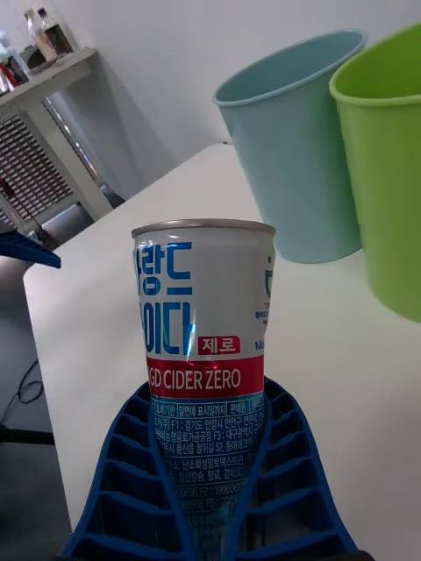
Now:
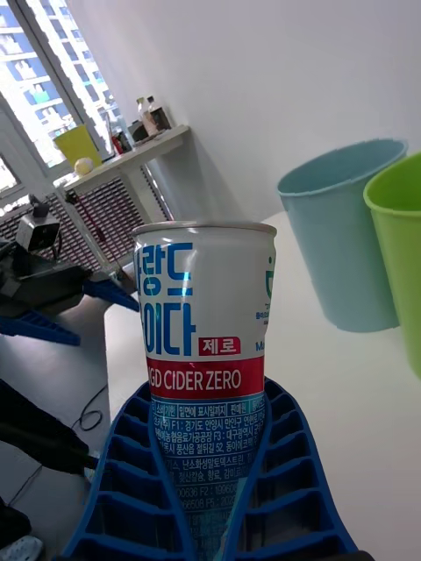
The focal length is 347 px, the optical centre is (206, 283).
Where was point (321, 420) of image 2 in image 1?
[289, 364]
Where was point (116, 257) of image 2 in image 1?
[32, 214]
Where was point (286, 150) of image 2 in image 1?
[213, 68]
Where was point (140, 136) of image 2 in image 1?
[36, 62]
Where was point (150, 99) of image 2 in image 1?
[41, 12]
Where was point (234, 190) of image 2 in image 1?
[157, 124]
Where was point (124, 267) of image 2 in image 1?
[43, 225]
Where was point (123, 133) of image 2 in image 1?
[13, 59]
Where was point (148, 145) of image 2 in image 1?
[48, 74]
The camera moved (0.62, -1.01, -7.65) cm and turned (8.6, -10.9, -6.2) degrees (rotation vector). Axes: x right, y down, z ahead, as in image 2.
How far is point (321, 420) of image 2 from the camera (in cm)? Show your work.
Same point in image 1: (289, 364)
Lens distortion: small
Without the rotation = (289, 364) rotated by (-8.6, 10.9, 6.2) degrees = (356, 443)
Disparity in x = 356 - 321 = 35 px
Pixels from centre = 356 - 206 = 150 px
Depth = (focal length × move right - pixels from centre × move ahead) / disparity = (347 × 0.62 - 150 × (-7.65)) / 35 = (215.14 - (-1147.5)) / 35 = 1362.64 / 35 = 38.9 cm
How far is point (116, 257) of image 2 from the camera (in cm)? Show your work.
Same point in image 1: (32, 214)
Lens distortion: small
Without the rotation = (32, 214) rotated by (-8.6, 10.9, 6.2) degrees = (116, 257)
Disparity in x = 116 - 116 = 0 px, too small to triangulate
Depth ≈ 367.0 cm
